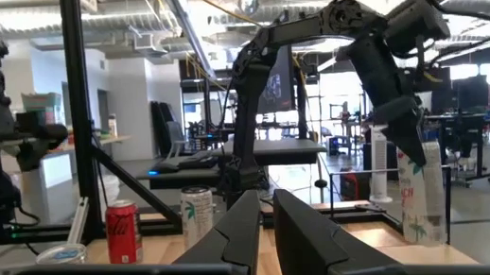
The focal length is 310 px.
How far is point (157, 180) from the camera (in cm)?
124.1
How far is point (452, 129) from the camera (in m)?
4.457
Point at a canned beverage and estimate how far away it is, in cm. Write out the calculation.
Location: (123, 232)
Endpoints: (107, 233), (139, 230)
Apparent size = √((139 − 107)² + (233 − 230)²) = 32 px
Physical size ≈ 5.9 cm
Depth = focal length × physical size ÷ apparent size = 310 × 5.9 ÷ 32 = 57.2 cm
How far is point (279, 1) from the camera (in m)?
4.129
